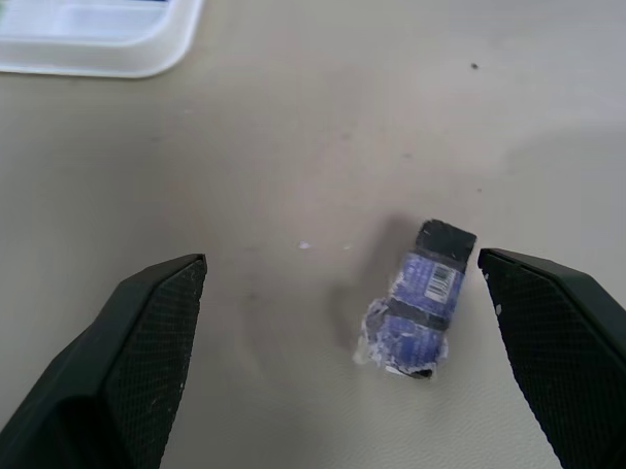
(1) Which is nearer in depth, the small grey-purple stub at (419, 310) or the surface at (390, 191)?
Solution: The small grey-purple stub at (419, 310).
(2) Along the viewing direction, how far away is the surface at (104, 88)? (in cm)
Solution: 14.3 cm.
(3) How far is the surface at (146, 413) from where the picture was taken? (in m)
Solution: 0.066 m.
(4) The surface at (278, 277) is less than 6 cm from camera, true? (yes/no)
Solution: No.
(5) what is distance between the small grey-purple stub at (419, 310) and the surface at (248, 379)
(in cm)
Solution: 4.7 cm.
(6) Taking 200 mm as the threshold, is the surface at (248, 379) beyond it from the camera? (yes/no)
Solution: No.
